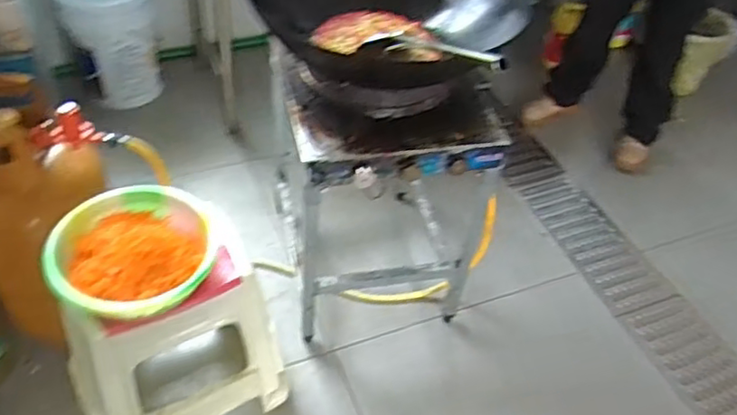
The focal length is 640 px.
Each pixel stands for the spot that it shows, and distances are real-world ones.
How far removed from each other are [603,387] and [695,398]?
234 millimetres

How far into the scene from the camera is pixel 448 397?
160.2cm

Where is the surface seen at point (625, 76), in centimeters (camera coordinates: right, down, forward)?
(98.2, -50.1, 245.6)

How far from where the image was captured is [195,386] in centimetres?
169.7

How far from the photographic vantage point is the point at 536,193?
2295 millimetres

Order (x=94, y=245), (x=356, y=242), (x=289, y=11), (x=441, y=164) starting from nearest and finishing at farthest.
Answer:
(x=94, y=245), (x=441, y=164), (x=289, y=11), (x=356, y=242)

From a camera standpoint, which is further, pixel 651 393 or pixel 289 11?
pixel 651 393

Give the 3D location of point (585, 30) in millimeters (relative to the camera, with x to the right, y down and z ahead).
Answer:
(834, -681, 2470)

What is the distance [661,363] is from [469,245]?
2.367 ft

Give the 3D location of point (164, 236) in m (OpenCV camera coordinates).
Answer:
(-0.388, 0.055, 1.203)

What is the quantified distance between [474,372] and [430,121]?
72.3cm

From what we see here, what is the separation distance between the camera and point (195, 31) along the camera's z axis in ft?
8.330

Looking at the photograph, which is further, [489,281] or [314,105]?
[489,281]

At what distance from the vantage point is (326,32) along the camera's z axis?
1432mm

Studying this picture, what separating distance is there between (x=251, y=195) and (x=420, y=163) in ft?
2.968

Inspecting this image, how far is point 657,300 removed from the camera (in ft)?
6.064

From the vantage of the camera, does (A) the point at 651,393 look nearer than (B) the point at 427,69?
No

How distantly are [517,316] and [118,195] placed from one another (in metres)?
1.140

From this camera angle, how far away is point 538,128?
8.932 feet

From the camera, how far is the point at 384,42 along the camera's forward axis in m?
1.353

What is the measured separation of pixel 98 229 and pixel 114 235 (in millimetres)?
37

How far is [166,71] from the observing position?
8.367ft

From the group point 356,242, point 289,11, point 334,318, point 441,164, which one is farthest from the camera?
point 356,242
